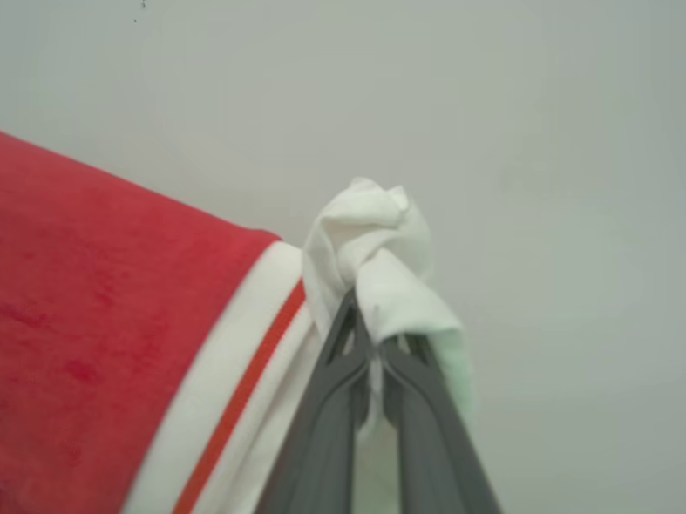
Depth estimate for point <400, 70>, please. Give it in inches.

14.2 inches.

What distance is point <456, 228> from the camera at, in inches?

15.1 inches.

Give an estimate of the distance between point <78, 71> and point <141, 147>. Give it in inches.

3.6 inches.

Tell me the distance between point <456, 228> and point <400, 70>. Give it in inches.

5.7 inches.

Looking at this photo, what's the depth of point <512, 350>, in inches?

15.7 inches.

